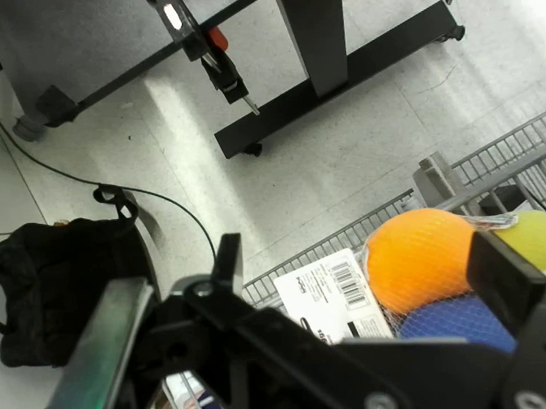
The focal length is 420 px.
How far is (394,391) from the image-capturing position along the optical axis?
0.072 meters

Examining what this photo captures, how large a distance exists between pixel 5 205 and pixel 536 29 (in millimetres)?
1378

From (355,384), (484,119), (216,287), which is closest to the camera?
(355,384)

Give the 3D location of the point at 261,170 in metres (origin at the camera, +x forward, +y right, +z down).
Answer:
(1.101, -0.029, -0.089)

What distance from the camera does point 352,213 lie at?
1050mm

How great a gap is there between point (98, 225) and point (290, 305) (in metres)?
0.736

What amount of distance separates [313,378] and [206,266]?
1076mm

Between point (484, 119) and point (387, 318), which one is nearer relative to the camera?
point (387, 318)

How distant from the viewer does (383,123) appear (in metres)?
1.042

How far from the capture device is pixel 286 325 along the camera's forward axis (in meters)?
0.094

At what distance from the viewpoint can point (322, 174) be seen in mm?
1069

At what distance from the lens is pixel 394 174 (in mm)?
1031

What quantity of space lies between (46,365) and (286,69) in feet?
2.825

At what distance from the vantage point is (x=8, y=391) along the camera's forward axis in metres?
0.809

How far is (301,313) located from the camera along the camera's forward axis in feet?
1.103

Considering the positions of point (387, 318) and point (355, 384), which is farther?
point (387, 318)

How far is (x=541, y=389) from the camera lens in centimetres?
7.1

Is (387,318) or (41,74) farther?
(41,74)

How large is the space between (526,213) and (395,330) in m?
0.121

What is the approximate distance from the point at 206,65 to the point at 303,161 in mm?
723

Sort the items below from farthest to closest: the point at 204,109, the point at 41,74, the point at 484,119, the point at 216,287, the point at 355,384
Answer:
the point at 204,109, the point at 484,119, the point at 41,74, the point at 216,287, the point at 355,384

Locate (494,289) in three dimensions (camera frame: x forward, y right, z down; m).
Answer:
(0.142, 0.076, 0.029)

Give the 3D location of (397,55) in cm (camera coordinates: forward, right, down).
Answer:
(94.6, 28.4, -33.9)
